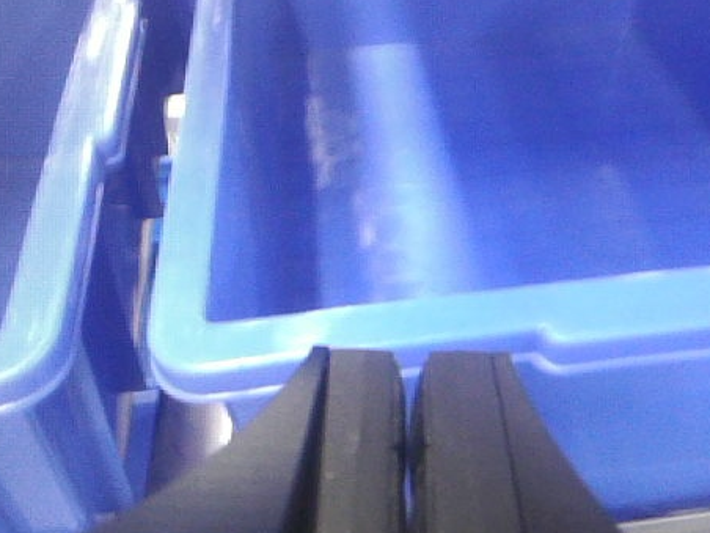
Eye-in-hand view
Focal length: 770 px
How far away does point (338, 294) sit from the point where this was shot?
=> 0.469 meters
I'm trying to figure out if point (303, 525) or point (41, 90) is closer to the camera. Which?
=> point (303, 525)
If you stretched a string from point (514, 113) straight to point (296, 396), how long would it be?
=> 0.521 meters
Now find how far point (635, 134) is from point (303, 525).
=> 0.540 meters
